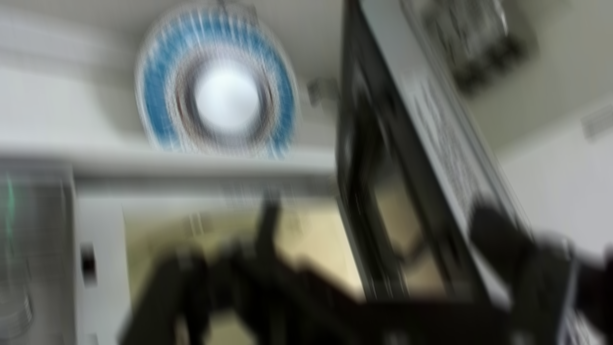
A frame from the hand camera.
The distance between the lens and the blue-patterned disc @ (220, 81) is 33.7 inches.
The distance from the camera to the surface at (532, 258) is 4.4 inches.
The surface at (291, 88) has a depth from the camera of 38.5 inches.
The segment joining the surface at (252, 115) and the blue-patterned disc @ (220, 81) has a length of 4.5 inches.
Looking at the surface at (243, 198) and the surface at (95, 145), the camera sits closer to the surface at (95, 145).
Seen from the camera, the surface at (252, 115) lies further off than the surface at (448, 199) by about 29.2 inches.
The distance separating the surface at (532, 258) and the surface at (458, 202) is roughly 2.4 inches.
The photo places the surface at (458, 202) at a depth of 6.8 inches.
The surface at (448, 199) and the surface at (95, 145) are 12.9 inches apart.
